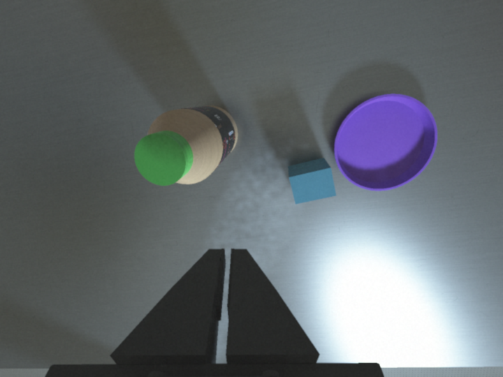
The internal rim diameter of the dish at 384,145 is 81 millimeters.
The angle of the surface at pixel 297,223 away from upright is 90 deg.
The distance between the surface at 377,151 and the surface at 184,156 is 181 millimeters.
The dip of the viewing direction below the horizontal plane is 69 deg.
